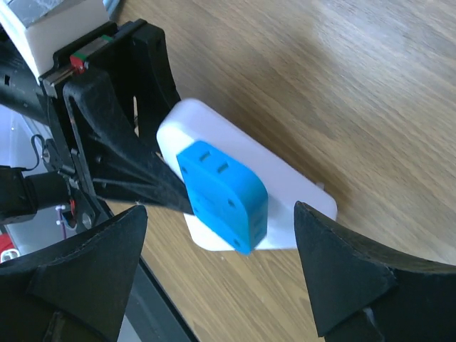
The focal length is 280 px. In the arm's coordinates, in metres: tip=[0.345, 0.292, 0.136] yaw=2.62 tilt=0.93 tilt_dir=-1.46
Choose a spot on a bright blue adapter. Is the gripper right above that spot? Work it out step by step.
Bright blue adapter: pixel (226, 194)
Going straight down, the gripper lands at: (223, 208)
Error right in the image ≈ 0.007 m
Error up in the image ≈ 0.010 m
Image right, in the arm's axes = (cos(yaw), sin(yaw)) = (cos(2.62), sin(2.62)) = (-0.867, 0.498)
Image up, in the arm's axes = (-sin(yaw), cos(yaw)) = (-0.498, -0.867)
Move = error right · image right + error up · image up = 0.007 · (-0.867, 0.498) + 0.010 · (-0.498, -0.867) = (-0.011, -0.005) m
Target = tip + move = (0.345, 0.292) + (-0.011, -0.005) = (0.334, 0.287) m
Length of the move = √((-0.011)² + (-0.005)²) = 0.012 m
Lined up (within 0.02 m)? 0.012 < 0.02, so yes
